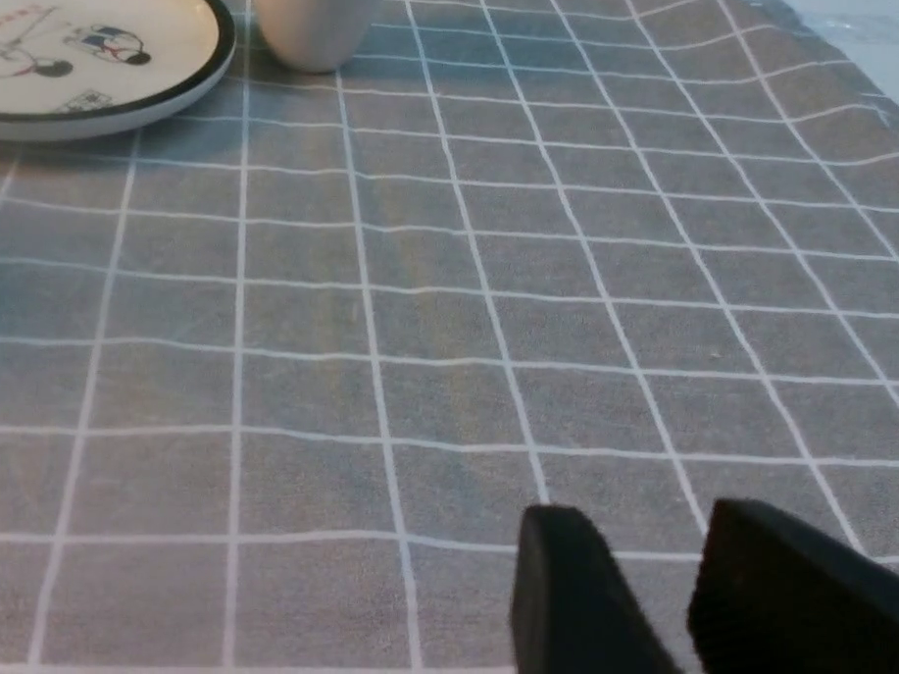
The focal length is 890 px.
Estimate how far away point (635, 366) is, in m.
0.335
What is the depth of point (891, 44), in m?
0.587
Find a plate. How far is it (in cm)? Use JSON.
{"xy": [29, 54], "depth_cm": 44.2}
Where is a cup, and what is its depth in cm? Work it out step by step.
Position in the image: (318, 3)
Edges: (258, 20), (373, 20)
Size in the image = 373 - 258 = 115 px
True size ~ 5.9 cm
Depth = focal length * true size / size in the image = 890 * 5.9 / 115 = 45.7 cm
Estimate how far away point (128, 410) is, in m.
0.291
